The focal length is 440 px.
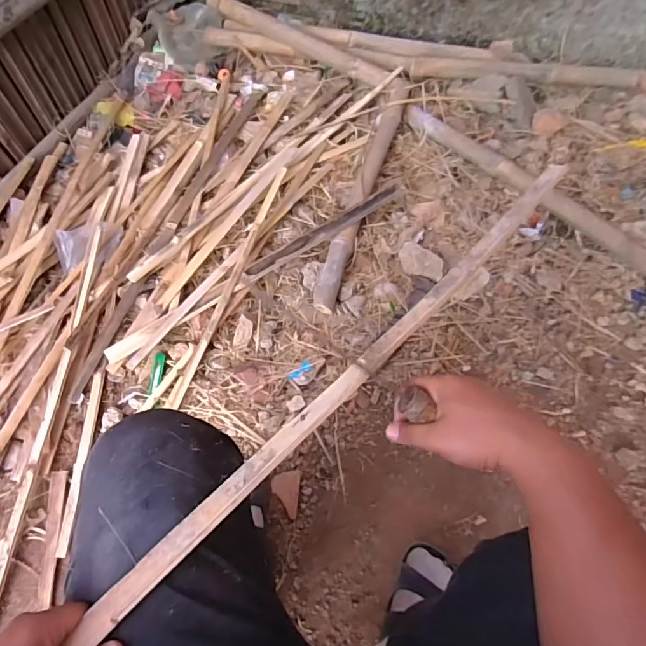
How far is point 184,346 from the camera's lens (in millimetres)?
897

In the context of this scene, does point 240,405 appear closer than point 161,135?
Yes

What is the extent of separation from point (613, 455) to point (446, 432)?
0.61 metres

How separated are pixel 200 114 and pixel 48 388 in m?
0.85

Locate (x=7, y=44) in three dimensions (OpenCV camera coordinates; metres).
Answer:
(-0.758, -0.666, 0.971)

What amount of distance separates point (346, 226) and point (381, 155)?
0.21 metres

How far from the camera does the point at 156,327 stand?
34.13 inches

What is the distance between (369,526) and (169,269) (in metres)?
0.66

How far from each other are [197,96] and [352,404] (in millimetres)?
993

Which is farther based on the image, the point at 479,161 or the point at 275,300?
the point at 479,161

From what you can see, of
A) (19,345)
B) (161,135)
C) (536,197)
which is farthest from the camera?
(161,135)

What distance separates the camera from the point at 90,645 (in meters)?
0.33

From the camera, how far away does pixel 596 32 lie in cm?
125.7

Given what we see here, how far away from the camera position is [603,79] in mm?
1254

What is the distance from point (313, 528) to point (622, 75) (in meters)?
1.36

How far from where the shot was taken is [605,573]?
12.47 inches

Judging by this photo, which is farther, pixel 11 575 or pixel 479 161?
pixel 479 161

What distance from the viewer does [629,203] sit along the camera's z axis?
104.0 centimetres

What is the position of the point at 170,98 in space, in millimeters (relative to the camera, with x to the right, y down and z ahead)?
(-450, -651, 1240)

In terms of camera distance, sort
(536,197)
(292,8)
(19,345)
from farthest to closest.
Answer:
(292,8) > (19,345) > (536,197)

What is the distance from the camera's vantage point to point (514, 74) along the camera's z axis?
1161 mm

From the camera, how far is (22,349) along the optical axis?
85.3 cm

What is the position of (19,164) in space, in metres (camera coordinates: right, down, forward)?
(-0.794, -0.411, 1.059)
